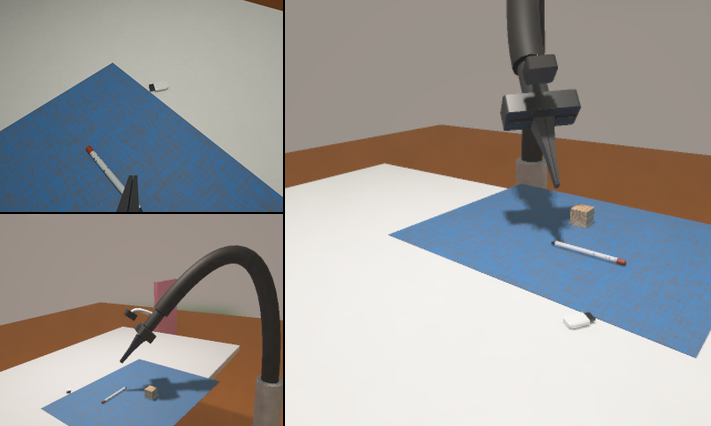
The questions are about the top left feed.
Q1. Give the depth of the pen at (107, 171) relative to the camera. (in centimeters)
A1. 24.8 centimeters.

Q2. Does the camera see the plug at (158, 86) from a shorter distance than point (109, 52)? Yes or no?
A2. Yes.

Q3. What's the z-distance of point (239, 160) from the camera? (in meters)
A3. 0.251 meters.

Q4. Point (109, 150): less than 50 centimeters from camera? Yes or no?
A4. Yes.

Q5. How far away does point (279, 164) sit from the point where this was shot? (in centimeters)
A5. 24.4 centimeters.

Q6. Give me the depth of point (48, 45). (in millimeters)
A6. 456 millimeters.

